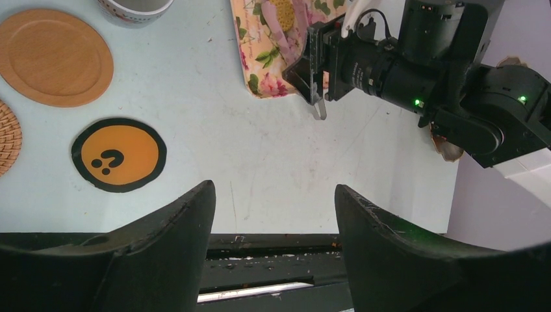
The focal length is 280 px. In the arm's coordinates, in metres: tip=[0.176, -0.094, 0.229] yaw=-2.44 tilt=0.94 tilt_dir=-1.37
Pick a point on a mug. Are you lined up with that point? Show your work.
Mug: at (130, 13)
Where the gripper would land if lowered vertically: (170, 155)
Offset right in the picture: about -0.048 m
Offset up in the picture: about 0.127 m
Picture right, in the arm's axes = (cos(yaw), sin(yaw)) = (cos(-2.44), sin(-2.44)) = (-0.764, -0.645)
Picture up, in the arm's axes = (-sin(yaw), cos(yaw)) = (0.645, -0.764)
Move = offset right * picture right + offset up * picture up = -0.048 * (-0.764, -0.645) + 0.127 * (0.645, -0.764) = (0.119, -0.066) m
Target = tip + move = (0.176, -0.094) + (0.119, -0.066) = (0.295, -0.160) m
Distance to move = sqrt(0.119^2 + (-0.066)^2) = 0.136 m
Lined up (within 0.02 m)? 0.136 >= 0.02, so no
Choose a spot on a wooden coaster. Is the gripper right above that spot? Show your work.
Wooden coaster: at (56, 58)
Where the gripper would land if lowered vertically: (170, 155)
Offset right in the picture: about -0.103 m
Offset up in the picture: about 0.098 m
Picture right, in the arm's axes = (cos(yaw), sin(yaw)) = (cos(-2.44), sin(-2.44)) = (-0.764, -0.645)
Picture up, in the arm's axes = (-sin(yaw), cos(yaw)) = (0.645, -0.764)
Move = offset right * picture right + offset up * picture up = -0.103 * (-0.764, -0.645) + 0.098 * (0.645, -0.764) = (0.142, -0.008) m
Target = tip + move = (0.176, -0.094) + (0.142, -0.008) = (0.318, -0.102) m
Distance to move = sqrt(0.142^2 + (-0.008)^2) = 0.142 m
Lined up (within 0.02 m)? 0.142 >= 0.02, so no
